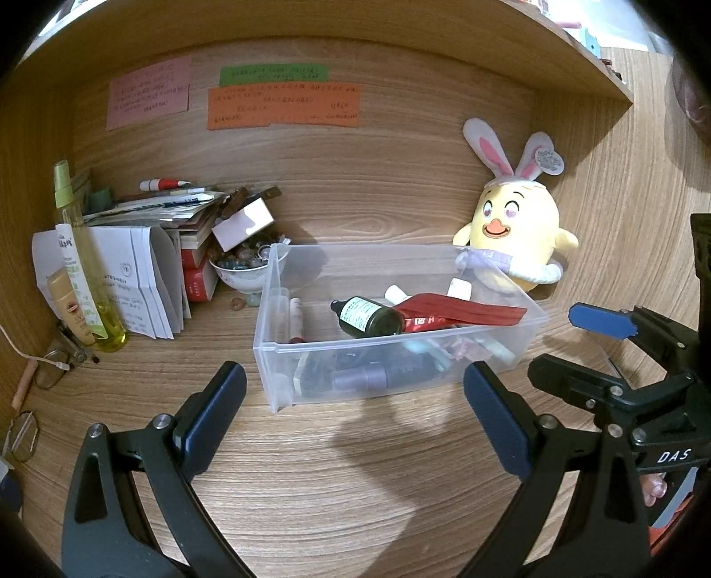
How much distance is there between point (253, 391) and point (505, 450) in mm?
210

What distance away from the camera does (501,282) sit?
28.6cm

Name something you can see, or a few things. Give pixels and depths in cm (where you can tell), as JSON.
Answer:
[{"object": "yellow spray bottle", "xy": [85, 276]}, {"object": "red flat packet", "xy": [462, 311], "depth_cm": 22.9}, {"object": "dark green bottle", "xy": [369, 317], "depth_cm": 23.7}, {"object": "clear plastic bin", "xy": [285, 356]}, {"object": "lipstick tube", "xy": [296, 320], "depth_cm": 29.1}]

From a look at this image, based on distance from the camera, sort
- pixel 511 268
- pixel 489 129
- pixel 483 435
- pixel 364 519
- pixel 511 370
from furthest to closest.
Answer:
pixel 489 129 → pixel 511 268 → pixel 511 370 → pixel 483 435 → pixel 364 519

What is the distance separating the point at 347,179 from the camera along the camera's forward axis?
372mm

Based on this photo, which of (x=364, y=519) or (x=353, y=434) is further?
(x=353, y=434)

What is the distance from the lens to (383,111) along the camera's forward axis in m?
0.33

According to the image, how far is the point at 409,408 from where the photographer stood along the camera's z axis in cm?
21.7

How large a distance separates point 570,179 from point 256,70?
0.49 metres

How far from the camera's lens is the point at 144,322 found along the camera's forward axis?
9.39 inches

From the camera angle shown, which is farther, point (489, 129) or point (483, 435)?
point (489, 129)

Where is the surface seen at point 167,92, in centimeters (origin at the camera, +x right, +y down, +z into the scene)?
(-25.9, -26.9, 23.4)

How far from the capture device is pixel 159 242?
0.712 ft

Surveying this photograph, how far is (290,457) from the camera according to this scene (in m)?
0.17

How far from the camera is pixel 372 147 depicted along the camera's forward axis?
1.163ft

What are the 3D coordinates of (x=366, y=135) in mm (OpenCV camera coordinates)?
(17, -215, 343)

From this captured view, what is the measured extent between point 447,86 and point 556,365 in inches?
16.06

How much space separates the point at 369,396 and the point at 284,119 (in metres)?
0.35
